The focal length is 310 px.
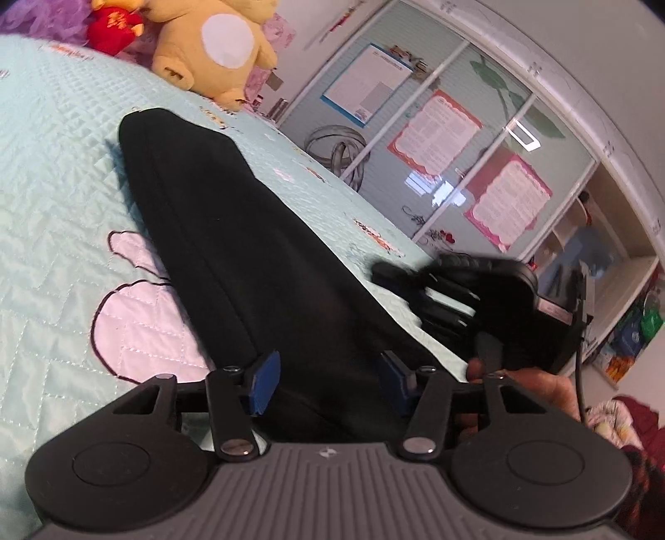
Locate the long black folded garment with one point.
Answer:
(249, 266)

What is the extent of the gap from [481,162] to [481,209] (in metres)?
0.335

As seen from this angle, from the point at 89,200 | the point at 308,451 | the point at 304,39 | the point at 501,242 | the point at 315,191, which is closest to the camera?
the point at 308,451

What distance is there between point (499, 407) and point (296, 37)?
207.8cm

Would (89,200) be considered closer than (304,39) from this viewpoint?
Yes

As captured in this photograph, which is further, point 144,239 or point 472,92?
point 472,92

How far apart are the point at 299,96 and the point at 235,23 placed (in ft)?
4.603

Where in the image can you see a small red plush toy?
(114,27)

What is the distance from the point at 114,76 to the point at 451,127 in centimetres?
203.8

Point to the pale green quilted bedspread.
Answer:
(57, 174)

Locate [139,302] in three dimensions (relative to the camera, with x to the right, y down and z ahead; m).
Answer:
(-0.093, 0.010, 0.135)

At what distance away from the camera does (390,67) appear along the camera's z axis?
5.947 ft

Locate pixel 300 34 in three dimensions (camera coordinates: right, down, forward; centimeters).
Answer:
(-15.2, -152.3, 145.6)

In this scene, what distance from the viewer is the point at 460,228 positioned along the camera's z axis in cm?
196.4

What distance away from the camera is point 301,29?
141.4cm

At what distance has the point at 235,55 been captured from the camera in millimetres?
787

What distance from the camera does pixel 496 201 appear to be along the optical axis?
185.0 centimetres

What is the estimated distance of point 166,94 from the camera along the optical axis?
50.3 cm

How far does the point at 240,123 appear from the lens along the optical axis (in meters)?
0.783

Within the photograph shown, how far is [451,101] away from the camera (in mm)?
1772

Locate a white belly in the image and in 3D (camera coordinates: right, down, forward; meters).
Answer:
[216, 46], at (-0.339, -0.732, 0.713)
